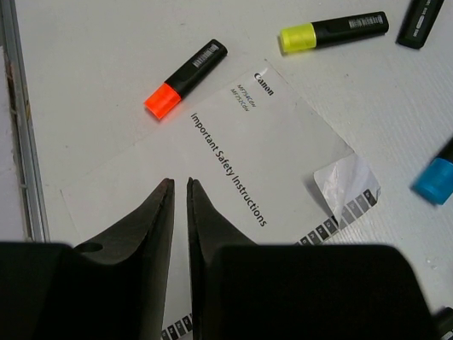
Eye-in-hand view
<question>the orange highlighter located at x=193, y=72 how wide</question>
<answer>2.6 cm.</answer>
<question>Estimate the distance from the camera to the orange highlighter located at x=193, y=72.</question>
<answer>35.2 cm.</answer>
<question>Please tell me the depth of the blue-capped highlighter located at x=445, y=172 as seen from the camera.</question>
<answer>28.1 cm.</answer>
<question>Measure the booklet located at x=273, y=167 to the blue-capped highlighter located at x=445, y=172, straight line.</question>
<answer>14.4 cm.</answer>
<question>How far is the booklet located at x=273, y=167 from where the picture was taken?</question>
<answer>30.5 cm.</answer>
